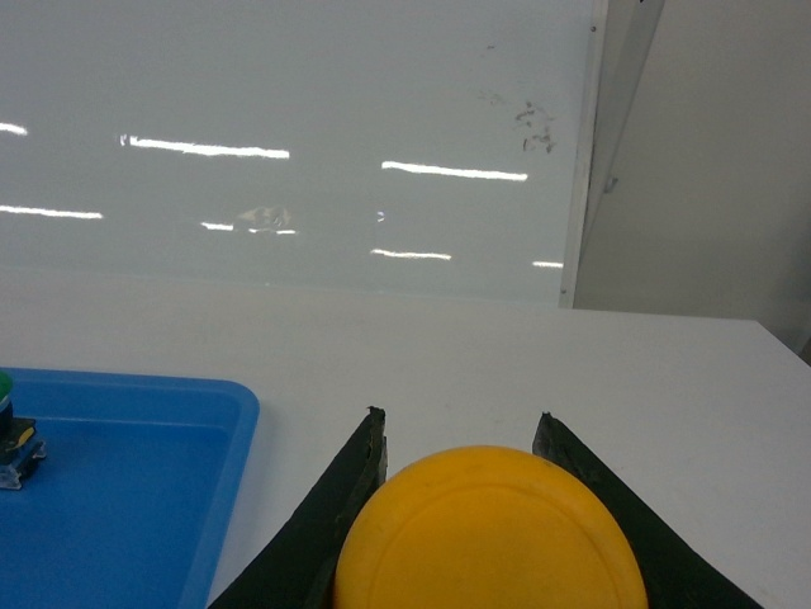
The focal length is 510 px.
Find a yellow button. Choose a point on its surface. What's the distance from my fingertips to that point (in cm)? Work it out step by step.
Where the fingertips would meet: pixel (458, 434), depth ≈ 10.1 cm
Yellow button: pixel (479, 527), depth ≈ 6.3 cm
Forward = object depth - fingertip depth = 6.3 - 10.1 = -3.8 cm
Right of the fingertips ≈ -0.1 cm
Down from the fingertips ≈ 0.3 cm
Distance = √(forward² + right² + down²) = √((-3.8)² + (-0.1)² + 0.3²) = 3.8 cm
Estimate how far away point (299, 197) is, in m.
0.580
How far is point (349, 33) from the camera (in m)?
0.553
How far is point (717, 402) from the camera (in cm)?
50.4
